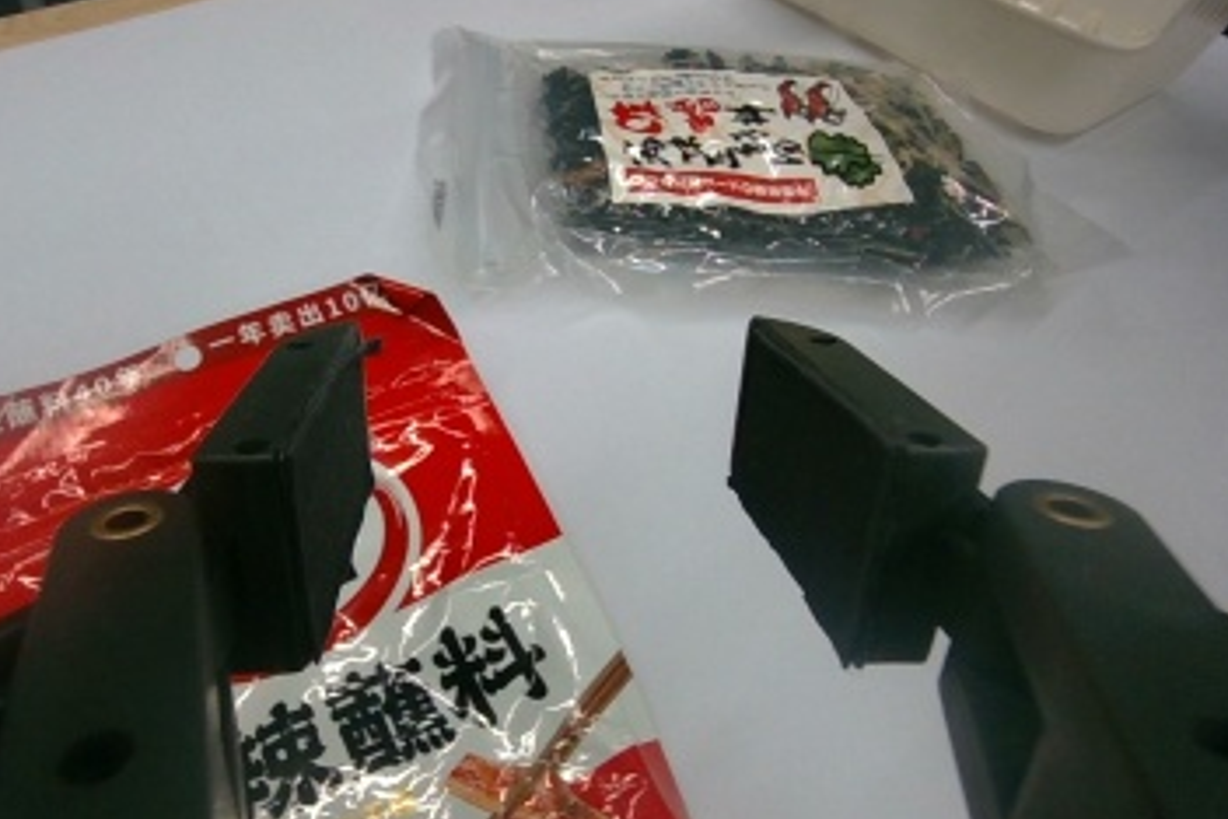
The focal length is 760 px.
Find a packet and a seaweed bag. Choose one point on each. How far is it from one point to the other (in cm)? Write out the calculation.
Packet: pixel (463, 722), depth ≈ 18.2 cm
Seaweed bag: pixel (652, 169), depth ≈ 30.4 cm
Offset across the image ≈ 18.6 cm
Depth offset = 30.4 − 18.2 = 12.2 cm
Straight-line distance = √(offset across the image² + depth offset²) = √(18.6² + 12.2²) = 22.2 cm
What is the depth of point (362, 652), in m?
0.192
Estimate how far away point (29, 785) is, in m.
0.048
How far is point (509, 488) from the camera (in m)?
0.219
